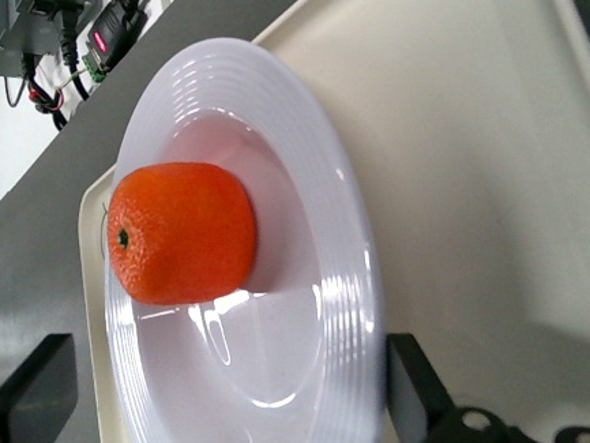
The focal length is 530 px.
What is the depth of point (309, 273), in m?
0.226
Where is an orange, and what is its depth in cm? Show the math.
Position in the image: (183, 228)
Edges: (106, 233), (255, 233)
Size in the image = 255 - 106 = 149 px
Actual size ≈ 6.6 cm
Depth = focal length * actual size / size in the image = 530 * 6.6 / 149 = 23.5 cm
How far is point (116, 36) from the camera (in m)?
0.393
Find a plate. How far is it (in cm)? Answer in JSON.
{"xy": [252, 389], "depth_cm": 25.5}
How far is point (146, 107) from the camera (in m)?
0.270
